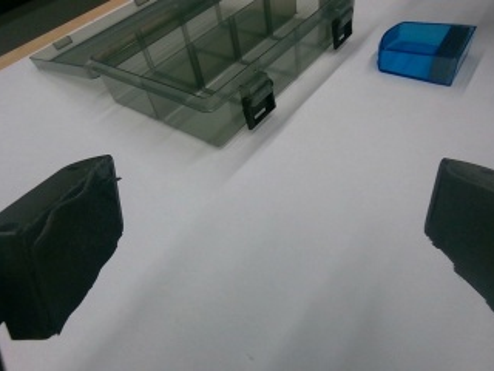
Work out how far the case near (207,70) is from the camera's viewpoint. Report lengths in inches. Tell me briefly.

Its depth is about 10.8 in.

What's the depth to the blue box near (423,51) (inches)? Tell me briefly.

Depth: 10.0 in.

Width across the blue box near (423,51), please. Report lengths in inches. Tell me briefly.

Best guess: 2.3 in.

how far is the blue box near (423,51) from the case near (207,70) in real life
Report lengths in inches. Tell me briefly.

The distance is about 6.6 in.

